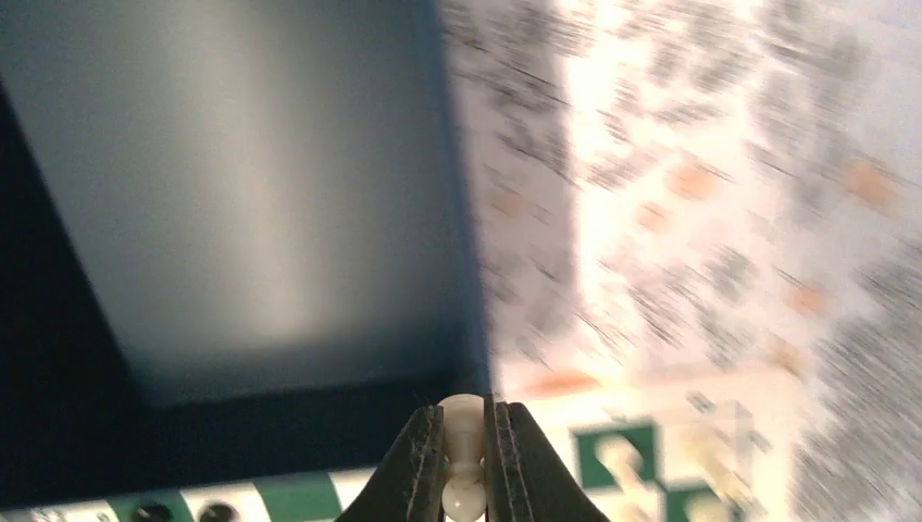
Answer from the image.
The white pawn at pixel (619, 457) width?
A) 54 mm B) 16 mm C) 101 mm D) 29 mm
B)
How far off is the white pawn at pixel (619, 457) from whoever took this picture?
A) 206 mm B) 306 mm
A)
